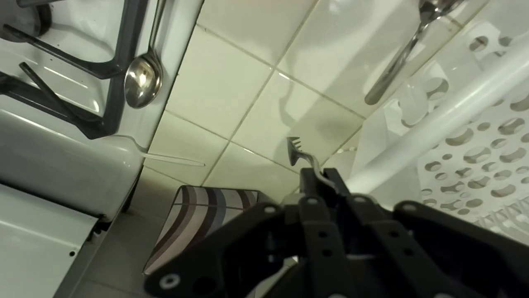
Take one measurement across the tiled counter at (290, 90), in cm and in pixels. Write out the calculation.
Actual size: about 19.1 cm
Endpoints: (186, 51), (364, 118)
Apparent size = sqrt((364 - 186)^2 + (118 - 51)^2) = 190 px
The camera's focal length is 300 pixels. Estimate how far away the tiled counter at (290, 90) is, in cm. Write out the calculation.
Depth = focal length * actual size / apparent size = 300 * 19.1 / 190 = 30.2 cm
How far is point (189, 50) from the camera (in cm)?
28.9
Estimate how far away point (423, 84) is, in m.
0.272
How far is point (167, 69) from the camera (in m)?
0.311
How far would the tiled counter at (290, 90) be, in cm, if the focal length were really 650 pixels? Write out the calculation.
Depth = focal length * actual size / apparent size = 650 * 19.1 / 190 = 65.3 cm
